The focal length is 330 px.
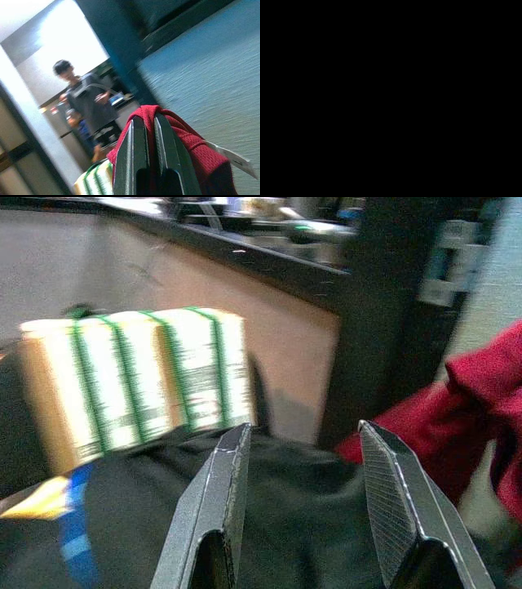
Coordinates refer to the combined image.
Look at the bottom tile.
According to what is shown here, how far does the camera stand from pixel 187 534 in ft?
0.223

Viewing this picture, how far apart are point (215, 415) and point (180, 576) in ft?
1.183

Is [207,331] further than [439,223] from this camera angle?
Yes

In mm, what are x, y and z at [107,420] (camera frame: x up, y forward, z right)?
(-30, 352, -170)

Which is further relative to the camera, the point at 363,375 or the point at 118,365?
the point at 363,375

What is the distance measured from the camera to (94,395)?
342mm

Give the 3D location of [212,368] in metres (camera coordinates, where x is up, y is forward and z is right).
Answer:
(0.030, 0.409, -0.067)

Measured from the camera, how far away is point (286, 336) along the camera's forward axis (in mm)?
620

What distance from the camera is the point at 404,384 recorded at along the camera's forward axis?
38.5 cm

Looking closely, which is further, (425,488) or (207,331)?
(207,331)

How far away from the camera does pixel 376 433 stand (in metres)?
0.096

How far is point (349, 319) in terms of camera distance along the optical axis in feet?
1.371

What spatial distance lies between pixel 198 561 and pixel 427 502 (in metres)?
0.050

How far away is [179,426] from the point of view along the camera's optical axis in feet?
1.296

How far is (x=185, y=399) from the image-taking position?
394 mm

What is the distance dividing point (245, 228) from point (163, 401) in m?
0.767

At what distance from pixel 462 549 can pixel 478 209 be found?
32.5 centimetres
